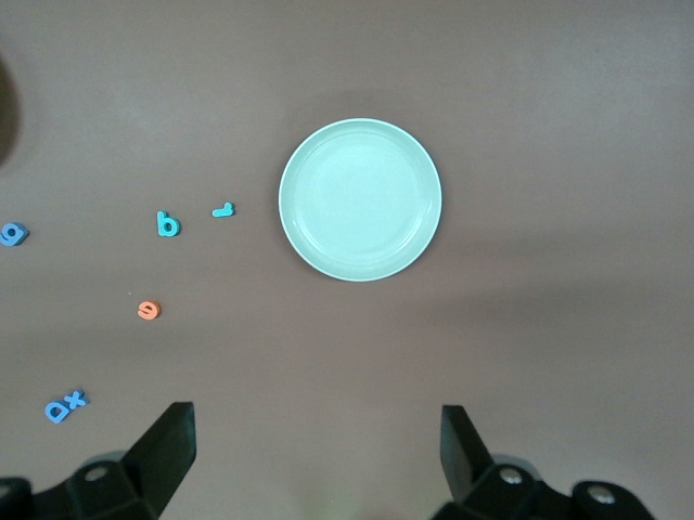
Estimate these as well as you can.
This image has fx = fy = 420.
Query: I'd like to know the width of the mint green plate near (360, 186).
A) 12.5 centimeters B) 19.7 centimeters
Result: B)
